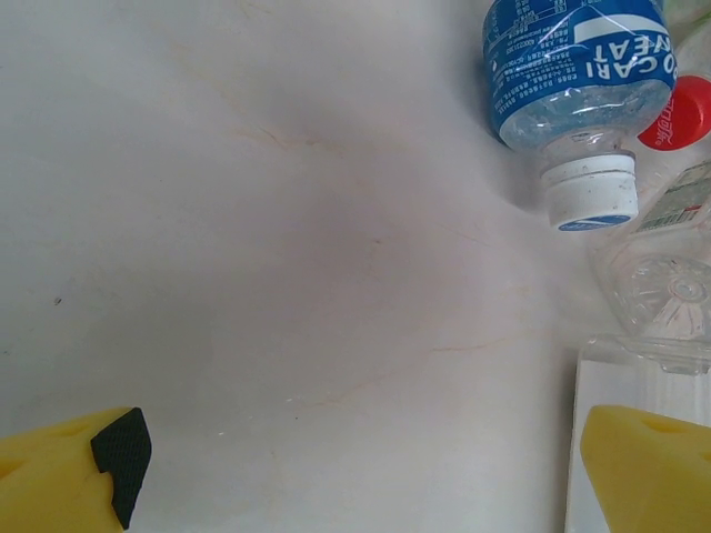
- Of the gripper's right or left sides in the wrist camera view, which one lacks the blue-labelled bottle at [581, 71]?
- Left.
- Which of the image's two halves, left or right, should you print if you want the red cap at [682, 124] in the print?
- Right.
- To set a cup down as far from the blue-labelled bottle at [581, 71] as possible, which side of the image should it go on, right or left?
- Left.
